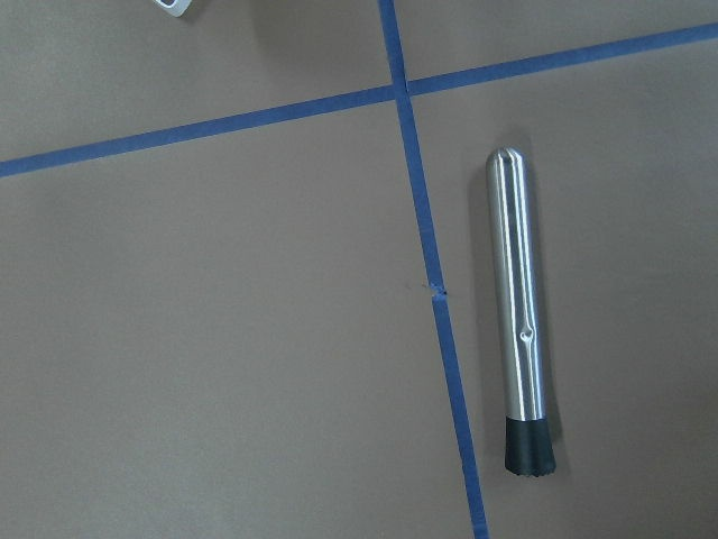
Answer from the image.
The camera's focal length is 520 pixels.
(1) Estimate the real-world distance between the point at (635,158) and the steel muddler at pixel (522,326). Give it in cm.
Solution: 13.4 cm
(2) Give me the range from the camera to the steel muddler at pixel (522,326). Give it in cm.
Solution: 33.4 cm
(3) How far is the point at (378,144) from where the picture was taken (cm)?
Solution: 34.5 cm
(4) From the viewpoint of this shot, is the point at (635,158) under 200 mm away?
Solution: No
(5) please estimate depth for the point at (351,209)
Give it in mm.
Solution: 349 mm
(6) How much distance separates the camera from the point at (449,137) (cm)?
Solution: 34.4 cm
